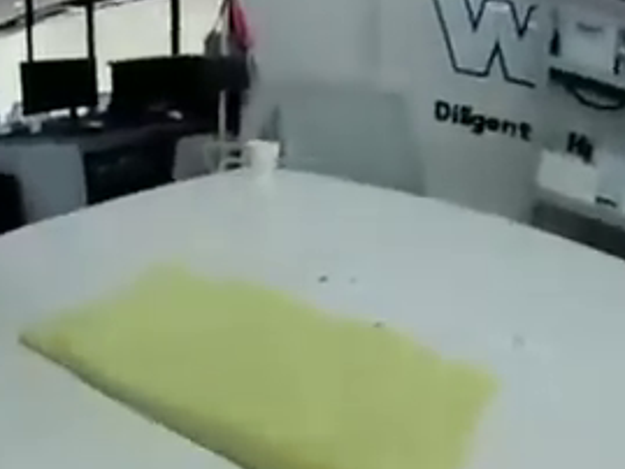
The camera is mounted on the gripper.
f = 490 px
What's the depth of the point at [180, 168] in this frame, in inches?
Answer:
100.9in.
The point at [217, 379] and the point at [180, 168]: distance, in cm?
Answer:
235.0cm.
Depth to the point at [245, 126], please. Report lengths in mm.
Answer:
2899mm.
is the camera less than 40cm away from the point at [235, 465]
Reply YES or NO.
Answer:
YES.
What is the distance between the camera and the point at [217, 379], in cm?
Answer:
34.5cm.
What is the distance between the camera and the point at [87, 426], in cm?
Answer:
28.2cm.
